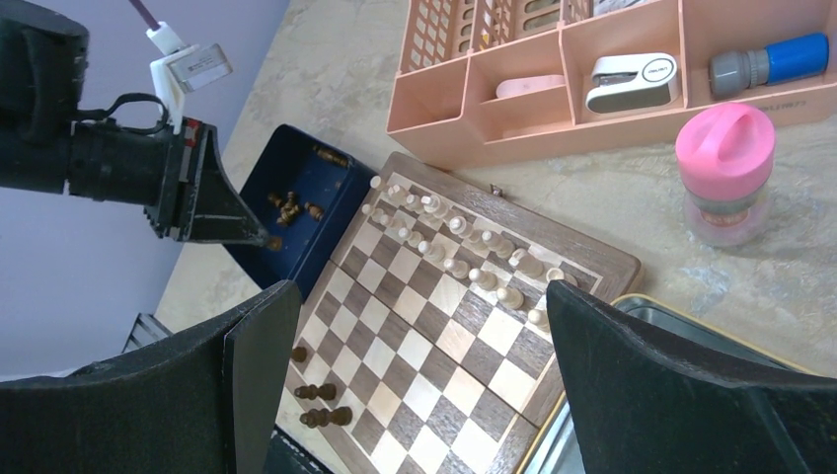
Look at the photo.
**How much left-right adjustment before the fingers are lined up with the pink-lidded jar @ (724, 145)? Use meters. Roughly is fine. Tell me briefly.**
About 0.14 m right, I think.

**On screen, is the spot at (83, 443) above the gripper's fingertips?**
No.

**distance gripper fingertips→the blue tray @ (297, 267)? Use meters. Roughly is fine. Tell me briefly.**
approx 0.35 m

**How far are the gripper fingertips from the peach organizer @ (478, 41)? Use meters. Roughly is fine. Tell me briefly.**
Around 0.32 m to the peach organizer @ (478, 41).

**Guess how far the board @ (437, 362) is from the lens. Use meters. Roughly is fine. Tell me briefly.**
The depth is 0.37 m.

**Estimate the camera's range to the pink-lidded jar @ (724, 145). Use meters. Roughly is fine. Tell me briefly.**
Maybe 0.20 m.

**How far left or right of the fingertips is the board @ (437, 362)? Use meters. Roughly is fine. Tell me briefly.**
From here, 0.01 m right.

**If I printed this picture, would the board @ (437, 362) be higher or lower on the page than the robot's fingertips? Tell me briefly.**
The board @ (437, 362) is lower in the picture.

